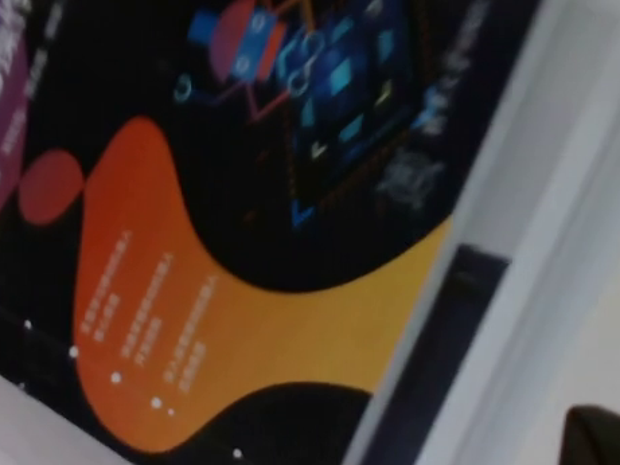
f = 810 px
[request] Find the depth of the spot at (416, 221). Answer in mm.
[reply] Its depth is about 215mm.
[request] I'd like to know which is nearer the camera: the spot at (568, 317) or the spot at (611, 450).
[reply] The spot at (611, 450) is closer.
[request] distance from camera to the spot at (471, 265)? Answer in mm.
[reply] That's 217mm.
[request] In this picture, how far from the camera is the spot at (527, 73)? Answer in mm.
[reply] It's about 217mm away.
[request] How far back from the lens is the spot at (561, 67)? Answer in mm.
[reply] Somewhere near 214mm.
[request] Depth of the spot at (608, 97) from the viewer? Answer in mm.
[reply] The spot at (608, 97) sits about 211mm away.
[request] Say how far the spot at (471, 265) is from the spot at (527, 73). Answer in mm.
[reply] 53mm or so.
